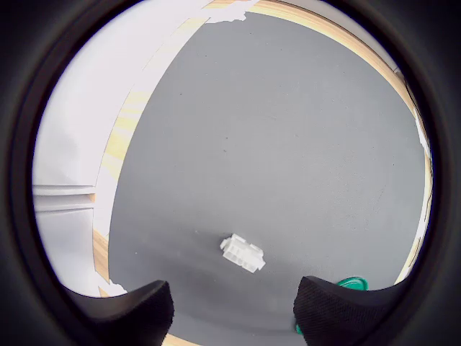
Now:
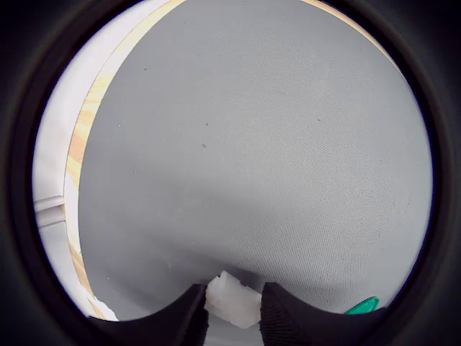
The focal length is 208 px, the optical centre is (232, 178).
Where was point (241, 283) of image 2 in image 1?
[247, 242]
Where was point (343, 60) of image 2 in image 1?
[324, 89]
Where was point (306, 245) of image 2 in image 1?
[290, 217]
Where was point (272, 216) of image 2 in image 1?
[267, 196]
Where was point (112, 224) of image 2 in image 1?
[151, 205]
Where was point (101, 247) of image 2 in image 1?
[135, 225]
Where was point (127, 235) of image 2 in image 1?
[165, 212]
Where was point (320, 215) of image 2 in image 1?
[298, 197]
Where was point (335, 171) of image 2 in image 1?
[308, 169]
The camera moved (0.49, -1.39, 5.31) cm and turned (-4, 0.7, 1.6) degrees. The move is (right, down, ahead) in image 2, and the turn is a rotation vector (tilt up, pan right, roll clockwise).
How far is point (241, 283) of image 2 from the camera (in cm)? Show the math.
Match in image 1: (247, 242)
Lens distortion: too large to triangulate
Depth by eye ≈ 8.4 cm
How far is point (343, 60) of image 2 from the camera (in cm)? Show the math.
Match in image 1: (324, 89)
Lens distortion: too large to triangulate
Depth by eye ≈ 7.8 cm
